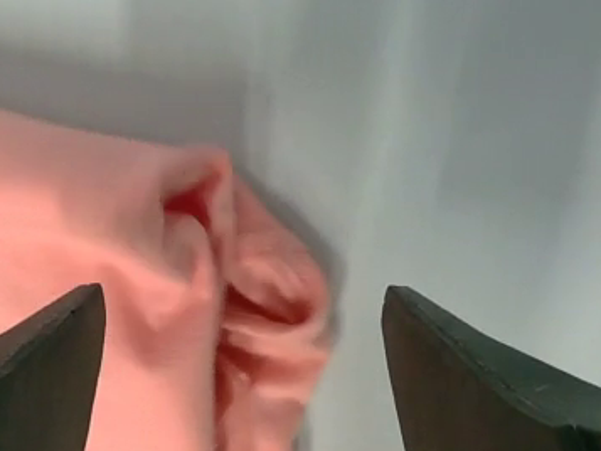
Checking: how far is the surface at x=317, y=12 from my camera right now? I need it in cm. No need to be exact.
17 cm.

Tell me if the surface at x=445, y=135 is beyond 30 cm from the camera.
Nope.

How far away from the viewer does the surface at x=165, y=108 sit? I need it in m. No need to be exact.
0.19 m.

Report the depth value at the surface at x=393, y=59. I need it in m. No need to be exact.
0.16 m.

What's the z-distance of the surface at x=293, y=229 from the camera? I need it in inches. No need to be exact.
8 in.

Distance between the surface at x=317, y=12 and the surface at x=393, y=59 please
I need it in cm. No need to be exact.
2 cm.

